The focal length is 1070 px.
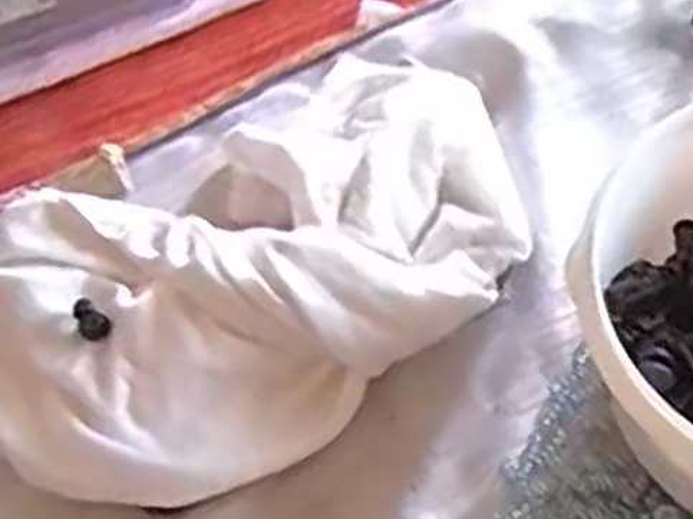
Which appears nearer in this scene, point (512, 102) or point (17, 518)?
point (17, 518)

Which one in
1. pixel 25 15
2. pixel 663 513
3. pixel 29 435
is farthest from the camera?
pixel 25 15

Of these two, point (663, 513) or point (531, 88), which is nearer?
point (663, 513)

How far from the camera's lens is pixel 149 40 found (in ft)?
1.774

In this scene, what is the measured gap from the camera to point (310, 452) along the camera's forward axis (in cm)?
37.5

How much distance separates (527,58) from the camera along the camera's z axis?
477mm

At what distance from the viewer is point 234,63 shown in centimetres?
52.1

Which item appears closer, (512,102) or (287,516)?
(287,516)

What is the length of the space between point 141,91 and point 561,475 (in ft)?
0.917

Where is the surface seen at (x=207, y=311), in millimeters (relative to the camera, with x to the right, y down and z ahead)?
(-47, 18, 371)

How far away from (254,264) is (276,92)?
0.511ft

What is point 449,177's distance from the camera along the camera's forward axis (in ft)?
1.314

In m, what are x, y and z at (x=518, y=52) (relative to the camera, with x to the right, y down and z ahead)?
(0.078, -0.094, 0.477)

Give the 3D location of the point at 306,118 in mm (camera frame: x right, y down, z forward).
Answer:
(-16, -59, 457)

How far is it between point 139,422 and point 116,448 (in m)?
0.011

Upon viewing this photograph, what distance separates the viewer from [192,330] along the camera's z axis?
1.221ft

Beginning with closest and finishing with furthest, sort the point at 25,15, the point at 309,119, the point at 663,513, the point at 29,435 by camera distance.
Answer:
the point at 663,513 < the point at 29,435 < the point at 309,119 < the point at 25,15

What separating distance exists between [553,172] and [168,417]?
191 mm

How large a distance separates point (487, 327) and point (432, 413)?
0.042m

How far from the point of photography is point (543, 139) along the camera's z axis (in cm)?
45.4

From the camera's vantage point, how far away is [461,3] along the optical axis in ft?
1.695

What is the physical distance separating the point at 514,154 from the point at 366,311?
12.5 centimetres

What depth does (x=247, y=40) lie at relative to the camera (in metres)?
0.530
